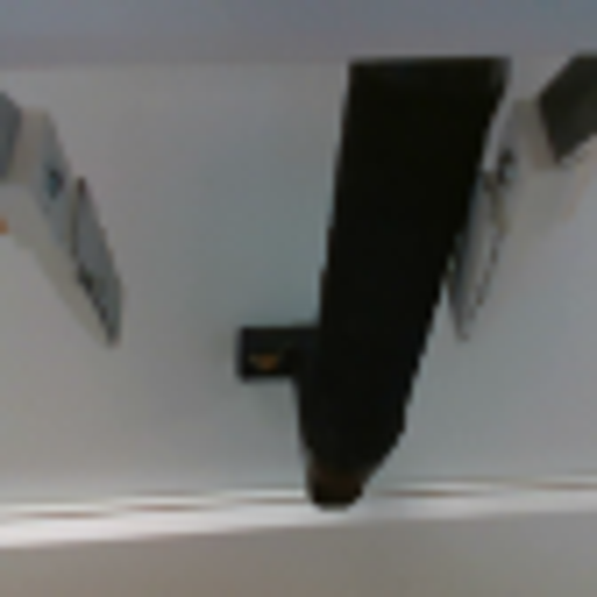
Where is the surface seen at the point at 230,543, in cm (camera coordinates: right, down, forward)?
(-3.9, 12.6, 38.7)

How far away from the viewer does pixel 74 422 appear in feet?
1.213

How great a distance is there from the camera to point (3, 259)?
1.060ft

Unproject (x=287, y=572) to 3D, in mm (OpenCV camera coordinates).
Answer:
(-10, 146, 402)

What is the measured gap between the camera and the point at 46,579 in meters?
0.382

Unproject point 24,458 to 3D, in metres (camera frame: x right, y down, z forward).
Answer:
(-0.140, 0.080, 0.377)

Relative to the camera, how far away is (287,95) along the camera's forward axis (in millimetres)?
296

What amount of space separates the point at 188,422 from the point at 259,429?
37 mm

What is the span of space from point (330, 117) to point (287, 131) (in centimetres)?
1.8

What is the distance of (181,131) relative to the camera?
0.992ft

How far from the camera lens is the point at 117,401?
1.201ft

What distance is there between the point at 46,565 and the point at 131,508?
0.051 meters

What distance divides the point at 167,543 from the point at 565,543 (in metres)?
0.214

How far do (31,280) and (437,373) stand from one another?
0.192 m

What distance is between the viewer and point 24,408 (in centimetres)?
36.2

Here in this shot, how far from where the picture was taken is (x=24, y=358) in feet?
1.138

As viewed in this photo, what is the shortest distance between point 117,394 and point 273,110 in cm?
15.9

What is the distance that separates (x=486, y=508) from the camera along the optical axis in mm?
397
